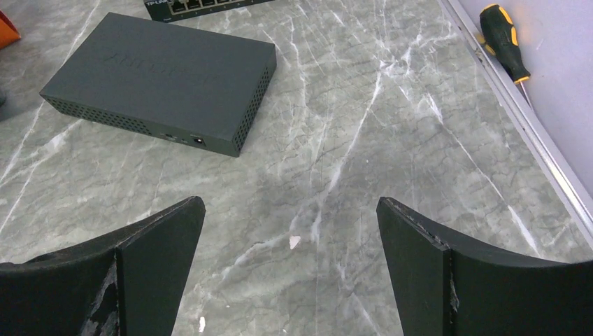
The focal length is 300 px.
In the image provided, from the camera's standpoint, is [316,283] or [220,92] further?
[220,92]

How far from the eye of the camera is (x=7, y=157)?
23.4 cm

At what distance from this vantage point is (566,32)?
252 mm

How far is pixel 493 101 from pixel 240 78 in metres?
0.215

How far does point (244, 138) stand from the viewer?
0.779 ft

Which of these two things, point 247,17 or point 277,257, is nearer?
point 277,257

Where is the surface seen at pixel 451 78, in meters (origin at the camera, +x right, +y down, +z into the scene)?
(0.135, -0.080, 0.272)

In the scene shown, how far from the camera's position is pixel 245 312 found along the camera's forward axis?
0.185 meters

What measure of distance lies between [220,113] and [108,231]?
112mm

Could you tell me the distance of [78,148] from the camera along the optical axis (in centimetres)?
23.8

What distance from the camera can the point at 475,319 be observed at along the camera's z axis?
0.220 ft

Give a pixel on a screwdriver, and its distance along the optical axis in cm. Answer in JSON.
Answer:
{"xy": [503, 38], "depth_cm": 29.4}

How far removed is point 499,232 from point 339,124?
0.139 metres

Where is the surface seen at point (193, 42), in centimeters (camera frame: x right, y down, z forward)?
(-9.2, -10.5, 25.5)

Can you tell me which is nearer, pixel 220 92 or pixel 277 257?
pixel 277 257

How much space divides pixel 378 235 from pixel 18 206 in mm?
257

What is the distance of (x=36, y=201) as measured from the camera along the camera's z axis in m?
0.217

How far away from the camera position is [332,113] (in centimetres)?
25.4
